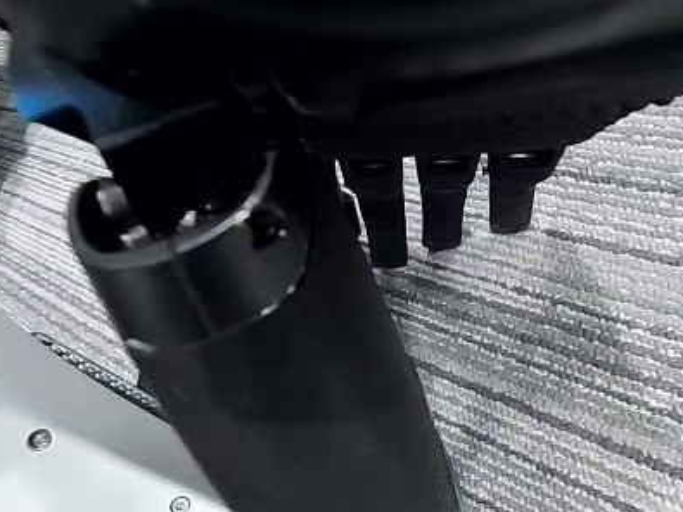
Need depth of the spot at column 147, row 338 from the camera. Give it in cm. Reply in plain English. The depth is 6.2 cm.
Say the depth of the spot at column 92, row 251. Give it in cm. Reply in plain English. Its depth is about 6.0 cm.
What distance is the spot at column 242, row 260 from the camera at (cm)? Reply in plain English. About 5.8 cm.
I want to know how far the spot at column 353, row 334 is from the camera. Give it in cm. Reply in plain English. Looks like 7.2 cm.
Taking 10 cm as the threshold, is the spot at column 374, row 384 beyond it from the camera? no
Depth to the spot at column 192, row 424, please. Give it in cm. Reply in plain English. About 7.1 cm.
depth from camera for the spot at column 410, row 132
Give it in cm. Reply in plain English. Maybe 6.3 cm.
